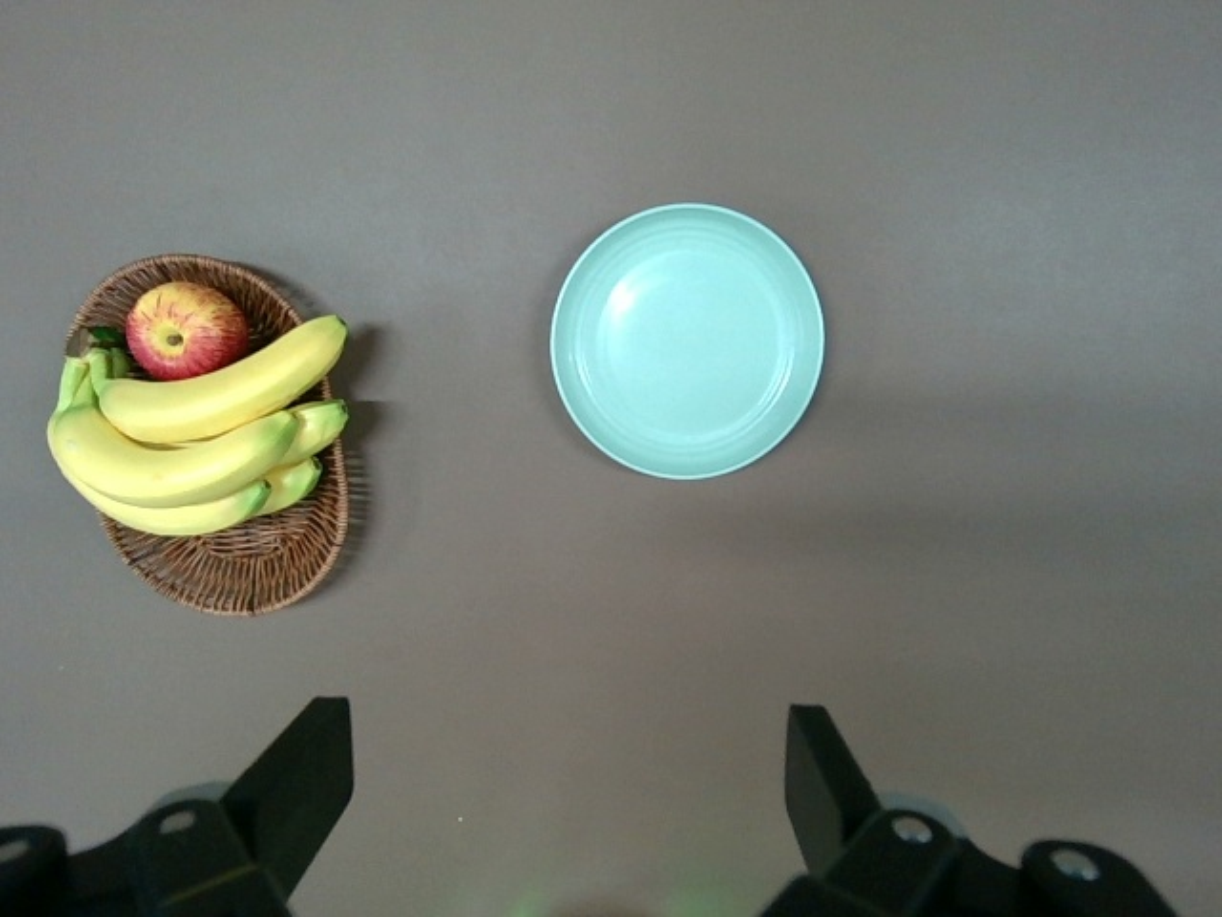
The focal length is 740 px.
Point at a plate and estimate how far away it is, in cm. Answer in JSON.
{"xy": [690, 316], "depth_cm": 55.4}
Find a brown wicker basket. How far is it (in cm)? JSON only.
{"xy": [260, 564], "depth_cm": 60.3}
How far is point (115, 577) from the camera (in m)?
0.622
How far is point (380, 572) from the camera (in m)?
0.611
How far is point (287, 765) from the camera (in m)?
0.121
